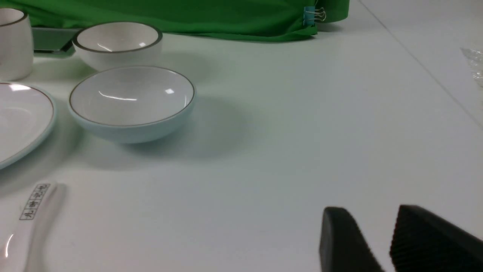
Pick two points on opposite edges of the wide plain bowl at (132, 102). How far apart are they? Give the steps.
Actual span ~ 12.4 cm
Edge pixels: (69, 104), (194, 104)
Span in pixels = 194 - 69 = 125 px
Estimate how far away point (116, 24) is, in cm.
49.7
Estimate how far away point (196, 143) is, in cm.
37.1
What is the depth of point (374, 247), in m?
0.272
